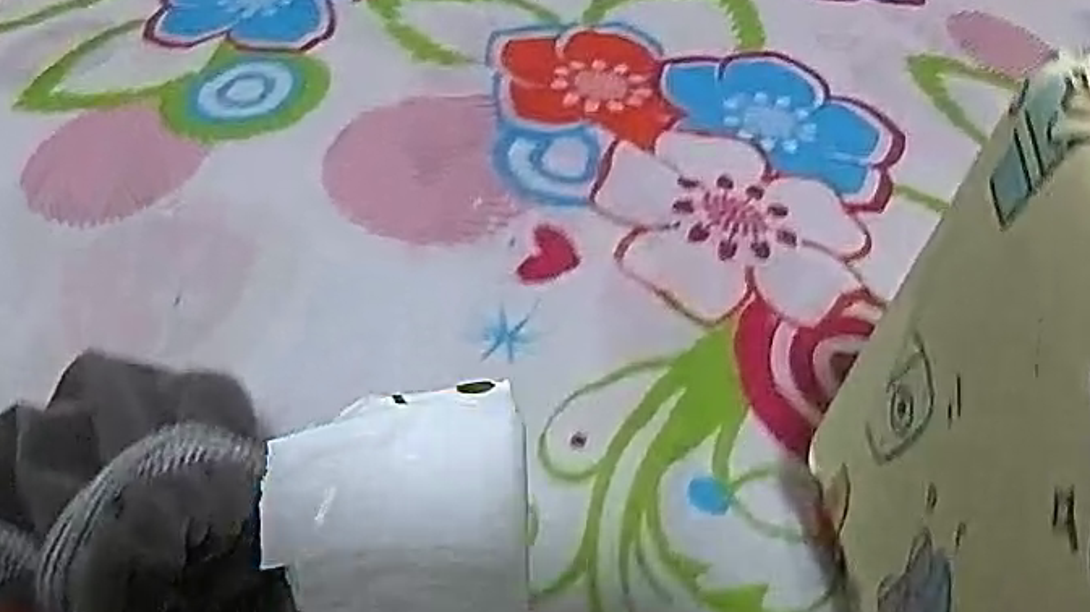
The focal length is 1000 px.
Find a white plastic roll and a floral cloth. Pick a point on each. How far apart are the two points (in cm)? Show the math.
White plastic roll: pixel (399, 507), depth ≈ 12.2 cm
Floral cloth: pixel (606, 120), depth ≈ 25.6 cm
Offset across the image ≈ 10.7 cm
Depth offset = 25.6 - 12.2 = 13.4 cm
Distance = √(offset across the image² + depth offset²) = √(10.7² + 13.4²) = 17.1 cm
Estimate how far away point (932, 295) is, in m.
0.123
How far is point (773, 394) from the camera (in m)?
0.195
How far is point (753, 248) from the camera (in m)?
0.222
